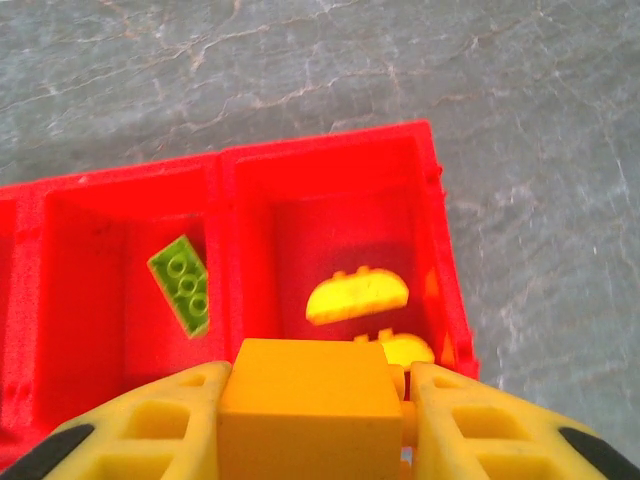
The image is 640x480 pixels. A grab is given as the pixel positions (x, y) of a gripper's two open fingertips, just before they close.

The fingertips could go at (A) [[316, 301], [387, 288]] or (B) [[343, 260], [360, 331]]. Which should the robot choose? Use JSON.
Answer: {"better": "B", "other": "too_narrow"}

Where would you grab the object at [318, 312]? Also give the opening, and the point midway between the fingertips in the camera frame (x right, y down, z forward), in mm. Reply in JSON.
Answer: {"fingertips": [[347, 258], [364, 331]], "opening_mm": 51, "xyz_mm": [22, 39, 268]}

